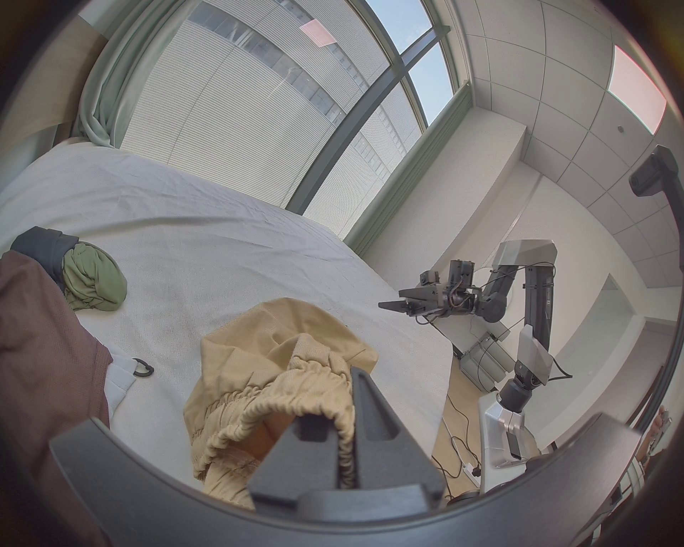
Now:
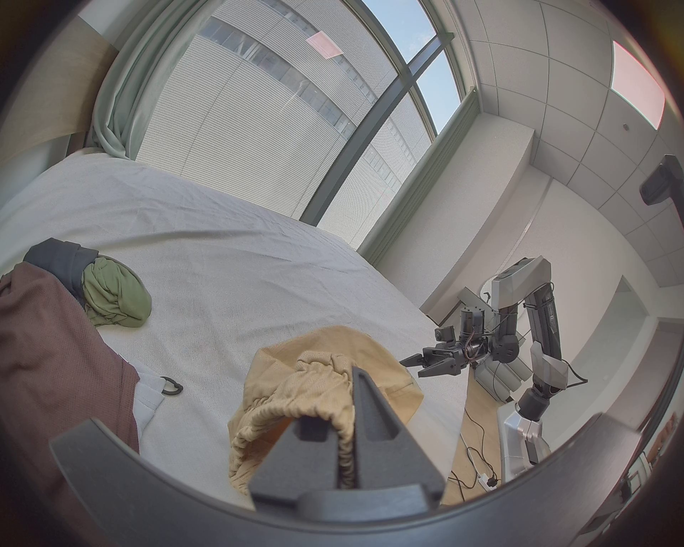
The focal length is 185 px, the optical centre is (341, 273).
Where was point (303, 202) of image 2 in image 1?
[291, 191]
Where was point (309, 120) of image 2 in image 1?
[297, 107]
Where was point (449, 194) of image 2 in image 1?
[438, 186]
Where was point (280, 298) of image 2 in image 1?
[257, 284]
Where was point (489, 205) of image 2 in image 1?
[477, 198]
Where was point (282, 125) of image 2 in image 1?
[269, 111]
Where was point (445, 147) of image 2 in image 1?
[435, 139]
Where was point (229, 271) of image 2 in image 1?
[207, 256]
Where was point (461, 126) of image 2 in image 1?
[452, 119]
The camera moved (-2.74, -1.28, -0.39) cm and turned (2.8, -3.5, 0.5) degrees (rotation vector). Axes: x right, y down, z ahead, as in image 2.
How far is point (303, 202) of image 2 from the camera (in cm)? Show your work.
In image 1: (291, 191)
Lens distortion: too large to triangulate
Depth ≈ 148.4 cm
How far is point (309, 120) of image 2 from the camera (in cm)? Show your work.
In image 1: (297, 107)
Lens distortion: too large to triangulate
Depth ≈ 106.5 cm
